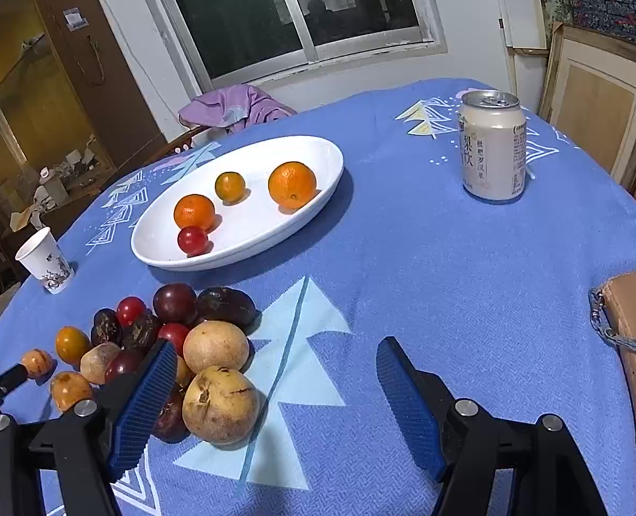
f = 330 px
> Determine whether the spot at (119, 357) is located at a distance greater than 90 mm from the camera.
Yep.
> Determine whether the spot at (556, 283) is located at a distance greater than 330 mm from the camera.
Nope.
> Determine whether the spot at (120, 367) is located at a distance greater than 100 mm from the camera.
Yep.
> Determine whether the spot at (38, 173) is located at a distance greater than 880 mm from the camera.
Yep.
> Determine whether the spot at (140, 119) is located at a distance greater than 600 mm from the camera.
Yep.
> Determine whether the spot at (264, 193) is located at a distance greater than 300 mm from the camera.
Yep.
